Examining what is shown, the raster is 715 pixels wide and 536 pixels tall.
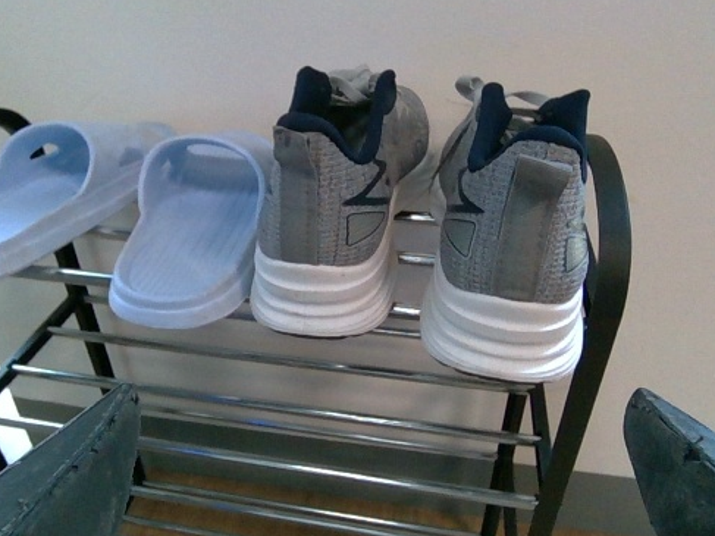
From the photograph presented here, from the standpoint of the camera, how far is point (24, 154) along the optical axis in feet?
1.448

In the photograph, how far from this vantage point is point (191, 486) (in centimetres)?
85.5

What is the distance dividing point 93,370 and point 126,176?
15.02 inches

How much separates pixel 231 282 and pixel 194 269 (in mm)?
27

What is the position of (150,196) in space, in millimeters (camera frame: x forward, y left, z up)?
(418, 150, 52)

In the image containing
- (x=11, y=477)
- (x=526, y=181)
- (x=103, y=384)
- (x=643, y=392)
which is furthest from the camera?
(x=103, y=384)

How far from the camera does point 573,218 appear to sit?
0.828 feet

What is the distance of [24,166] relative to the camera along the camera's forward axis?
1.461 ft

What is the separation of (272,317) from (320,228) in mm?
66

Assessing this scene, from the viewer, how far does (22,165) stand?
1.459 feet

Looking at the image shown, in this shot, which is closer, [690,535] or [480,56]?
[690,535]

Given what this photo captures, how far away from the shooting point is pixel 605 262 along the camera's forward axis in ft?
0.859

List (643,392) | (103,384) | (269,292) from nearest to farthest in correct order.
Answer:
(643,392) < (269,292) < (103,384)

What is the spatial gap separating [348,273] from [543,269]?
0.321 ft

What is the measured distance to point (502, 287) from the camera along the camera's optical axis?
0.880ft

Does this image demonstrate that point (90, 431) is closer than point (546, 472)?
Yes

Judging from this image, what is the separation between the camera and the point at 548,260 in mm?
257

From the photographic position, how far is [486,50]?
0.478 meters

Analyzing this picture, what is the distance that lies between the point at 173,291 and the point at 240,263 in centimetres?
4.3

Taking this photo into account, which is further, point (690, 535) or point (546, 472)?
point (546, 472)

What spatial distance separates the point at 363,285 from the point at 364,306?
1.4 cm

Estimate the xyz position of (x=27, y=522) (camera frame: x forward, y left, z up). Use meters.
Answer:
(0.066, 0.038, -0.029)

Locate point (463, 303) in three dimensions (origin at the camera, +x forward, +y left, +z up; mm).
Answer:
(281, -50, -17)
